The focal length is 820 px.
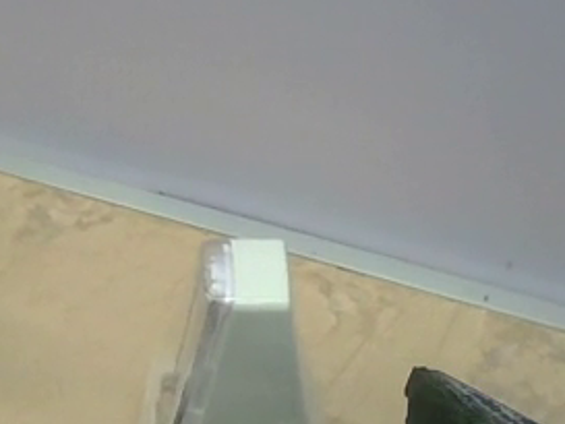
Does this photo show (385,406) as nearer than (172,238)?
Yes

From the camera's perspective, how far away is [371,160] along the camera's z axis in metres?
0.579

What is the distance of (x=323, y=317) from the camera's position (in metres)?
0.569

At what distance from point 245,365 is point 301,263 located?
0.834 ft

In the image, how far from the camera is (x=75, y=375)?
524mm

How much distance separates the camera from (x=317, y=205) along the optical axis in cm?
62.2

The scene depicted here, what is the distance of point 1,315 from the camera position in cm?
55.4

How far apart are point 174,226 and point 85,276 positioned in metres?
0.079

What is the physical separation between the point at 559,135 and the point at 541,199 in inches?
2.11

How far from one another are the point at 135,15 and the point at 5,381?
26.1cm

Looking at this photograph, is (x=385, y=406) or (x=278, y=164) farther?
(x=278, y=164)

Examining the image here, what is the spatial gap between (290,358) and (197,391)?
0.049 metres

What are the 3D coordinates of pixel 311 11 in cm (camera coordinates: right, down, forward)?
(1.6, -12.1, 51.4)

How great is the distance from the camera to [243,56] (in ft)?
1.812

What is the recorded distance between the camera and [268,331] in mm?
339

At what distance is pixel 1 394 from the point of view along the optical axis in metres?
0.512

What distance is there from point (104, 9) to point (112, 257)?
0.175 metres

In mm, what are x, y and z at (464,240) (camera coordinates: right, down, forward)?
(128, 22, 603)

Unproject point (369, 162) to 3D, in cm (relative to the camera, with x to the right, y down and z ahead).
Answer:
(5.8, -3.3, 58.1)

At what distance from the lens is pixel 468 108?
527 millimetres
